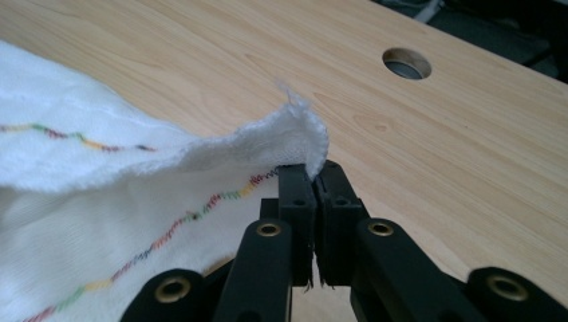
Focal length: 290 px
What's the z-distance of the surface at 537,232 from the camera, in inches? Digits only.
7.7
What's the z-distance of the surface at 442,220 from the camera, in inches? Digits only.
7.7
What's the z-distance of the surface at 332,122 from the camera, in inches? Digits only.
9.2
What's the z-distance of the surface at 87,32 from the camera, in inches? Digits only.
10.4
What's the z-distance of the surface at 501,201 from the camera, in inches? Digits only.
8.2
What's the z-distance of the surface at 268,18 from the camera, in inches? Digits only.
12.1
